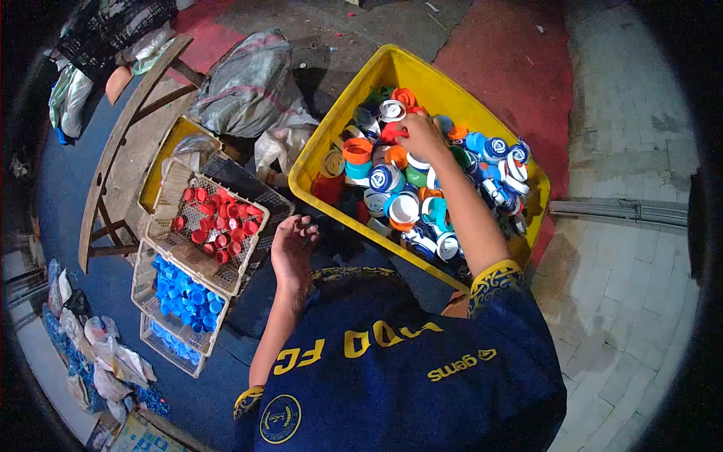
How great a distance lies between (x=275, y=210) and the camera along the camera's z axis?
2.917 feet

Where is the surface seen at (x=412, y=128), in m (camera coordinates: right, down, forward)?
(0.123, -0.207, 0.443)

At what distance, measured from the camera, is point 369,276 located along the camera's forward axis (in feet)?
1.882

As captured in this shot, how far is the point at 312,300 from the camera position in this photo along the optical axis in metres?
0.410

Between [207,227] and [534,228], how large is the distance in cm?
116.6

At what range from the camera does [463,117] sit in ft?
1.764

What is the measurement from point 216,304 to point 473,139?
44.14 inches

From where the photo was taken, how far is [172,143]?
0.983 m

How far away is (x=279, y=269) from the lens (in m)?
0.364

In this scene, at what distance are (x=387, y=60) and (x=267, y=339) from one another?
2.204 ft

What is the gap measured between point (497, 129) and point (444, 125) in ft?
0.492

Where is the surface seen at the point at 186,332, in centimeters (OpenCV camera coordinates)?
(-80.6, 50.7, 80.6)

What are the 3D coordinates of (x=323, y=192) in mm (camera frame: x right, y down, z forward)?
(-78, -90, 585)

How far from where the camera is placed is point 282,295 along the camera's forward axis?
0.364 meters

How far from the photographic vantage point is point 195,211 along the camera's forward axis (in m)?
0.811

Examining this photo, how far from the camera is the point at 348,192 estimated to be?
57.6 centimetres

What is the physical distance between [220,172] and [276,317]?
72.8cm
